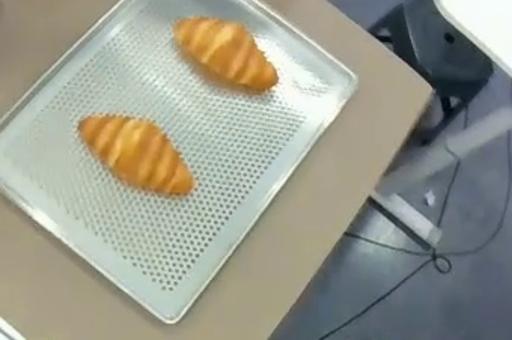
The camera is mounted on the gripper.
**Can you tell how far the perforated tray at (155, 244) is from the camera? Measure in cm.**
Looks like 61.7 cm.

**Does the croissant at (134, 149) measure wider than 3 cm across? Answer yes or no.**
Yes.

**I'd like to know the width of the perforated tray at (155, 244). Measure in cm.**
31.0 cm wide.

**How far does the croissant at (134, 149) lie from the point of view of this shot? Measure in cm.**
Maybe 59.2 cm.

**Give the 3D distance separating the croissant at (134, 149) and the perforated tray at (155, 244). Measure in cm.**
My estimate is 11.1 cm.

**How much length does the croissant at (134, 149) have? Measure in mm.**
Looks like 127 mm.

